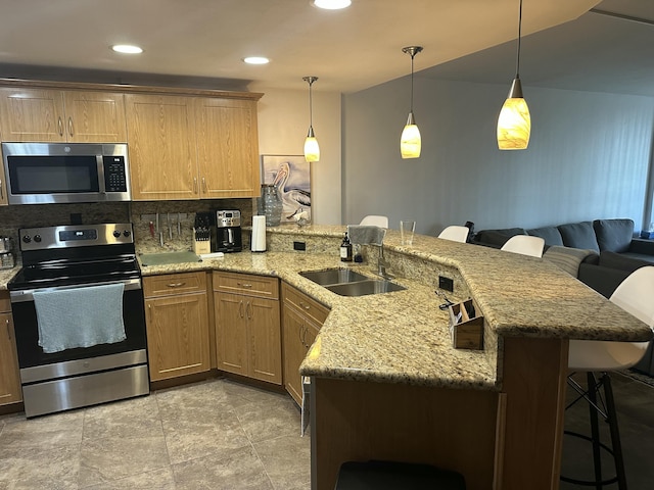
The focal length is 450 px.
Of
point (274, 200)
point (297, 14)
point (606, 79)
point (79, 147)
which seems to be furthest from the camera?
point (606, 79)

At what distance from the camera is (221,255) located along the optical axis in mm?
3607

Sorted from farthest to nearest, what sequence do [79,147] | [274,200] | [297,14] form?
[274,200], [79,147], [297,14]

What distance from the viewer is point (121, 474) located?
238cm

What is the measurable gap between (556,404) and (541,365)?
0.13 meters

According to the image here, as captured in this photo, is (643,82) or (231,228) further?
(643,82)

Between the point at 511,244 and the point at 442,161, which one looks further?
the point at 442,161

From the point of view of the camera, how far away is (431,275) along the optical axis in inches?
102

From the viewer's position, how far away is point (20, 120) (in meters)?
3.04

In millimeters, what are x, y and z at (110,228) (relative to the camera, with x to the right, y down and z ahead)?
(-1670, -130, 3514)

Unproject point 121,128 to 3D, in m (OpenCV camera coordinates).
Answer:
(-1.50, -0.85, 3.31)

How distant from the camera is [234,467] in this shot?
243 cm

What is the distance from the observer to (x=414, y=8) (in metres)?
2.07

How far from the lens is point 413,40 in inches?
102

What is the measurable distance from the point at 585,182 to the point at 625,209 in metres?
1.14

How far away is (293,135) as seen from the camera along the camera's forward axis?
13.8 ft

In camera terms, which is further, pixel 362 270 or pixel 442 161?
pixel 442 161

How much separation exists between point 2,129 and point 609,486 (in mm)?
4103

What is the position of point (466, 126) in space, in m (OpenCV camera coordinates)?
(1.69, -1.44, 5.51)

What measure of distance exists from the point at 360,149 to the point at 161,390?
3.00m

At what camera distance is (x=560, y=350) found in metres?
1.33

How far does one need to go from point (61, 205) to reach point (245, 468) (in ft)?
7.83

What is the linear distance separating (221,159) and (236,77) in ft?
2.18
